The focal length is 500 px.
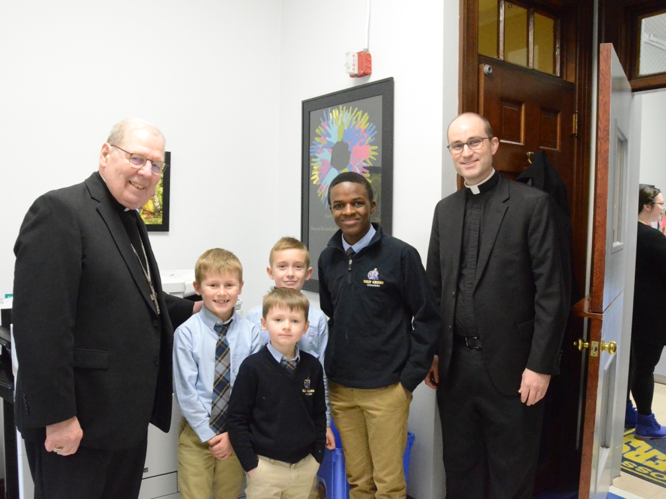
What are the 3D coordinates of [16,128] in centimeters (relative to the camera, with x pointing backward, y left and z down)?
(-249, 161, -61)

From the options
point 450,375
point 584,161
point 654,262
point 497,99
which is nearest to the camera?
point 450,375

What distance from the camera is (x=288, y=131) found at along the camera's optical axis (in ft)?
10.8

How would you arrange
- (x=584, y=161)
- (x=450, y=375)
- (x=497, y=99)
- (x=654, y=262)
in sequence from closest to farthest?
(x=450, y=375) < (x=497, y=99) < (x=584, y=161) < (x=654, y=262)

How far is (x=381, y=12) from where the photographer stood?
255 centimetres

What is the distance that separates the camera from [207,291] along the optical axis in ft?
6.10

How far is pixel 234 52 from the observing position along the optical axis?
10.4 ft

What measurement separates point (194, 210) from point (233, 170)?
0.37 metres

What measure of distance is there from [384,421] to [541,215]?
38.2 inches

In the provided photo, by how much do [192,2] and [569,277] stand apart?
8.52 feet

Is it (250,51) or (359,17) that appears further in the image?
(250,51)

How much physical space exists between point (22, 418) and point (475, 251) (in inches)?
60.6

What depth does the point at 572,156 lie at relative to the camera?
281cm

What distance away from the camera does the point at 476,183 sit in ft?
6.41

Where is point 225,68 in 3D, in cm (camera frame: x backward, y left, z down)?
(-313, 68, -114)

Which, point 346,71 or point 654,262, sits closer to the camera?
point 346,71

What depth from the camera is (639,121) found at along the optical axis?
3.01m

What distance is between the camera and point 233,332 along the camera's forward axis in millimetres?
1909

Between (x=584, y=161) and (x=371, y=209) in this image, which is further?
(x=584, y=161)

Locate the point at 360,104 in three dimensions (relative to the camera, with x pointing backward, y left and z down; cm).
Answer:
(-267, -14, -78)

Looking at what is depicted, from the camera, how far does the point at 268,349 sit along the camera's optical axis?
5.93ft

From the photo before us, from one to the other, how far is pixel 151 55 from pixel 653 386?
13.0 ft

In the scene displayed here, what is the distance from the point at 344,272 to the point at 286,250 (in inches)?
10.2
